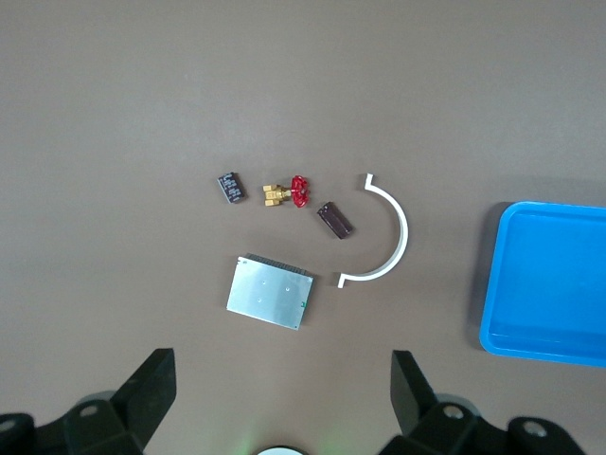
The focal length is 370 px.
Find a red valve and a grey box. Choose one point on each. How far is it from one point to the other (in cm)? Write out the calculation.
Red valve: at (299, 193), depth ≈ 59.0 cm
Grey box: at (270, 289), depth ≈ 62.2 cm
Gap in the image plane ≈ 16.6 cm
Depth gap = 62.2 - 59.0 = 3.2 cm
Straight-line distance = √(gap in the image plane² + depth gap²) = √(16.6² + 3.2²) = 16.9 cm
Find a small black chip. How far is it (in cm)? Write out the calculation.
Pixel: (230, 184)
Edge pixels: (225, 173), (238, 201)
Apparent size = √((238 - 225)² + (201 - 173)²) = 31 px
Real size ≈ 5.0 cm
Depth = focal length × real size / apparent size = 370 × 5.0 / 31 = 59.7 cm
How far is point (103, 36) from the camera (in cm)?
61.1
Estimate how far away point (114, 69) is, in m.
0.618
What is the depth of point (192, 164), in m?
0.636
